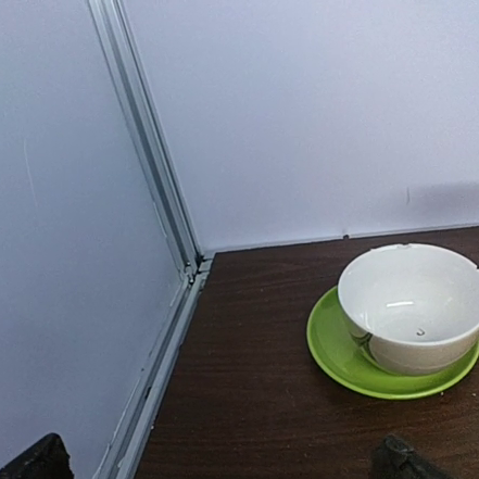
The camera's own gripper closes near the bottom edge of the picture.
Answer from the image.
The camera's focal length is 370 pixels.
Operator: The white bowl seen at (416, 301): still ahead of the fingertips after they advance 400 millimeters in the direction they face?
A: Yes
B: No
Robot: B
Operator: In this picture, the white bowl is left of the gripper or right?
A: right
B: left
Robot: A
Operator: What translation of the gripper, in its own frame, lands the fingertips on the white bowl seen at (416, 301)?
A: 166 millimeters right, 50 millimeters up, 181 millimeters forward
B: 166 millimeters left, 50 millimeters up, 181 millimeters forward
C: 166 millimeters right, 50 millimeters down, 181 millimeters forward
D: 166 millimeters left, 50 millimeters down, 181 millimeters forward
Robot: C
